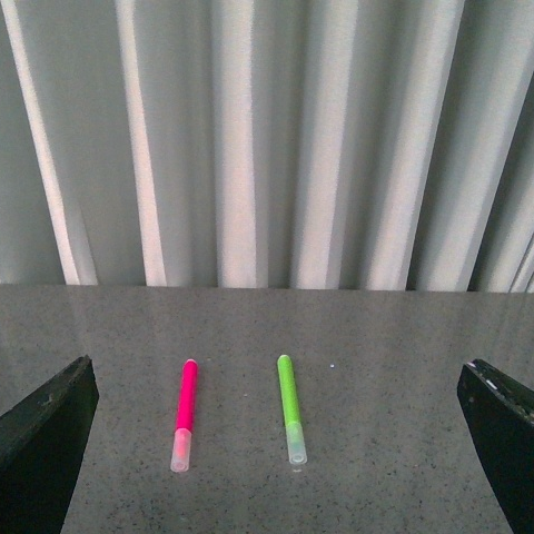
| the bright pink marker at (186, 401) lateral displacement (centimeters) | 5.6 to the left |
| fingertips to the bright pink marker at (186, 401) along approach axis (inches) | 9.7 |
